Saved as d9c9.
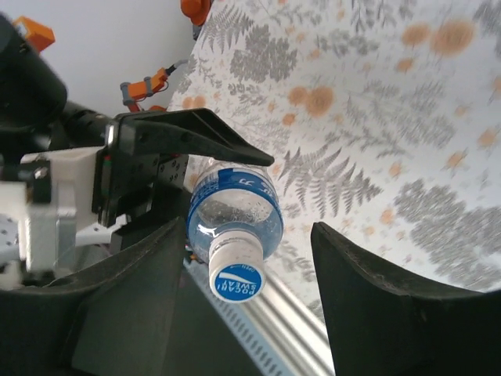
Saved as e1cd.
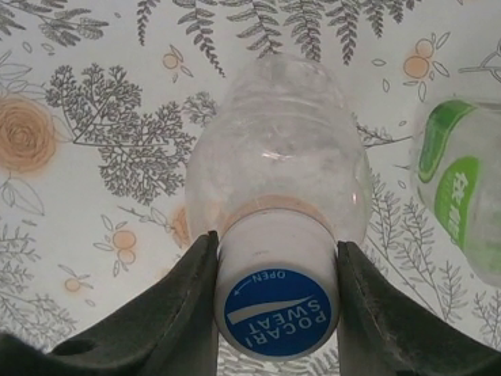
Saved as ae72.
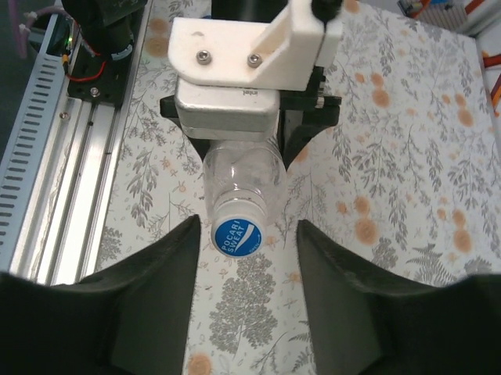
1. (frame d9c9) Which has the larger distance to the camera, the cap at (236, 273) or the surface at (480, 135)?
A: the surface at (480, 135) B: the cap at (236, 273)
A
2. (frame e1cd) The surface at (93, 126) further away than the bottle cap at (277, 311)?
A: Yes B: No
A
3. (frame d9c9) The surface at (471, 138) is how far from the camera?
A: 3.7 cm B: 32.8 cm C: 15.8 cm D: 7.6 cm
B
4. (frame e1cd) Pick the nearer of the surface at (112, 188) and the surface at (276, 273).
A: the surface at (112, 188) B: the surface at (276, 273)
B
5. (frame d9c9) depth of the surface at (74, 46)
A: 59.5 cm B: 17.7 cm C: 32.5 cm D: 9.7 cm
A
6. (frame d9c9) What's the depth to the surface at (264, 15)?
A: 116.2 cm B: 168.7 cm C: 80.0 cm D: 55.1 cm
D
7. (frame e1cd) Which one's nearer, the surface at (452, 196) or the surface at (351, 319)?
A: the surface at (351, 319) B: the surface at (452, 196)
A
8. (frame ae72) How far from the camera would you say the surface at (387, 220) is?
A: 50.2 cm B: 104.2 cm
A
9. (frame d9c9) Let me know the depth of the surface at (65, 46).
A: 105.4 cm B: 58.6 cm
B
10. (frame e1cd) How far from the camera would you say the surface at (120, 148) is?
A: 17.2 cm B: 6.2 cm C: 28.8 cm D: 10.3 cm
C
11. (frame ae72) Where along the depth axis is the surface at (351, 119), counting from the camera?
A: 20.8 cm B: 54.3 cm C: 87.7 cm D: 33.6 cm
B
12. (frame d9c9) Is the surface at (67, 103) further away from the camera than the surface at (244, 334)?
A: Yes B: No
B
